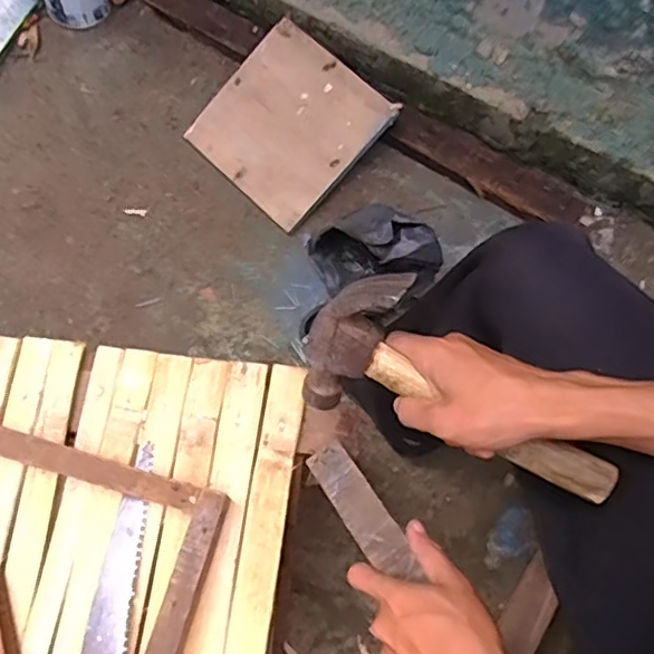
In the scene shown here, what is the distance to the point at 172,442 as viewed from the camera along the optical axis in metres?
0.531

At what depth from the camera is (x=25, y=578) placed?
50.6cm

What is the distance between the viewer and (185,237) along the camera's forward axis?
996mm

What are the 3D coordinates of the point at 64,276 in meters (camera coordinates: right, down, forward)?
(-0.410, -0.080, 0.980)

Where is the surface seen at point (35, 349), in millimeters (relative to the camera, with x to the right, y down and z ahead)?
(-256, 20, 553)

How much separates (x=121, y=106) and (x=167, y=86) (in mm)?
85

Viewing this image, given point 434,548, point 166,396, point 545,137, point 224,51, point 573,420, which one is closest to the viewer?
point 573,420

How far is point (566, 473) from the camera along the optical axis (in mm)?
415

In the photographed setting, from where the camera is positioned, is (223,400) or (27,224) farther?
(27,224)

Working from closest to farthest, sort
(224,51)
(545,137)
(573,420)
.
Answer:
(573,420), (545,137), (224,51)

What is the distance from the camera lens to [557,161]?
0.967m

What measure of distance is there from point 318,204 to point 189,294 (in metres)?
0.244

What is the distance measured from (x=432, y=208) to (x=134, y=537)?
2.298 feet

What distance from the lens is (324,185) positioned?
0.968 metres

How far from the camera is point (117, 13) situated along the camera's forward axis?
3.613 ft

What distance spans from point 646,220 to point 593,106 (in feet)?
0.653

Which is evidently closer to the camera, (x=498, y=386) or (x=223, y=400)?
(x=498, y=386)

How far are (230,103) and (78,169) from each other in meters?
0.270

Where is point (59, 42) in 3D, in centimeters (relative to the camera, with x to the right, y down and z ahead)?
(-46.3, -49.3, 107.9)

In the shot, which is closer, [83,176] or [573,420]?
[573,420]

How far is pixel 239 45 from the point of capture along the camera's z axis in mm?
1053

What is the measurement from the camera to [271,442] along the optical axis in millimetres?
534

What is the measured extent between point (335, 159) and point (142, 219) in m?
0.319
